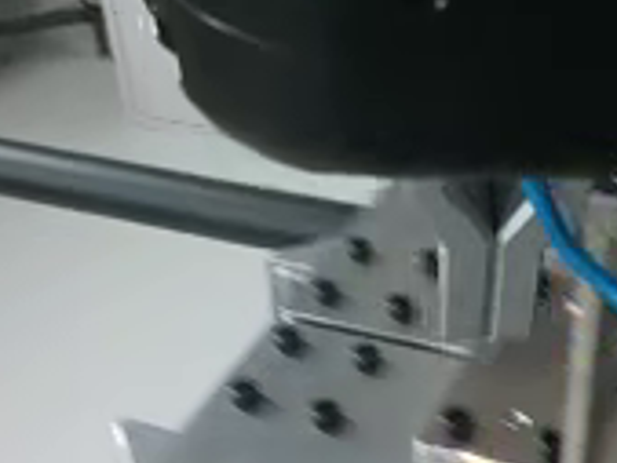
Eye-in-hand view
Of the point at (1, 213) and the point at (162, 224), the camera is closer to the point at (162, 224).
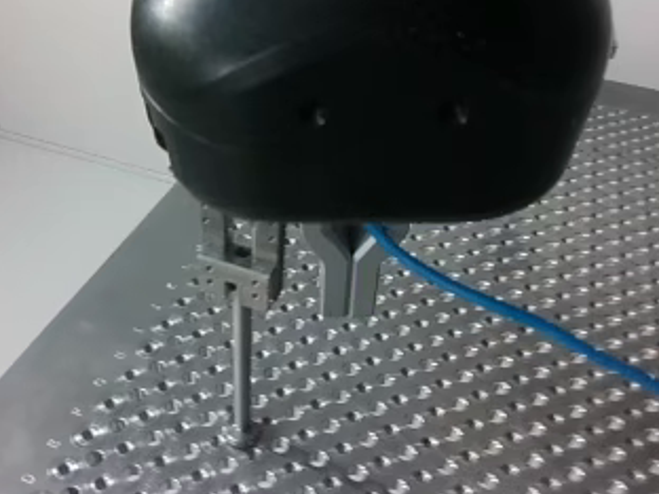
Of the point at (161, 273) and the point at (45, 218), the camera is closer to the point at (161, 273).
